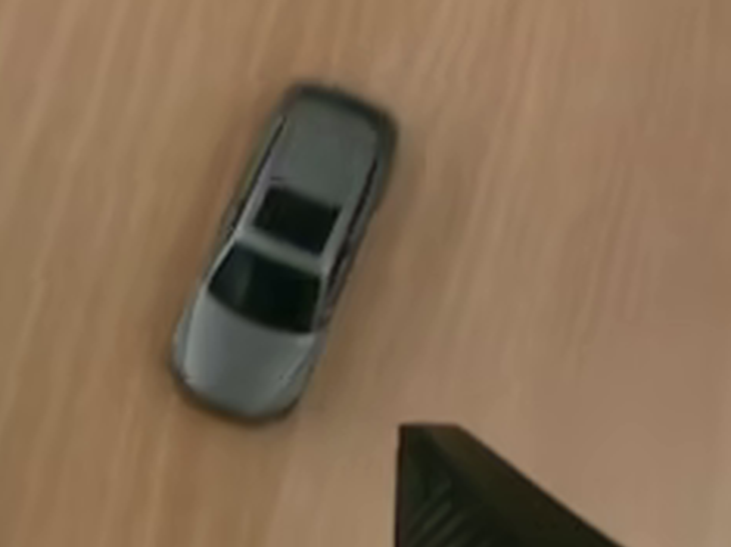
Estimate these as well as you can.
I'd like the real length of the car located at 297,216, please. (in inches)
2.5
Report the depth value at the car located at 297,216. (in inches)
8.7
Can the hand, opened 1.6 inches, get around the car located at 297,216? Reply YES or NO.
YES
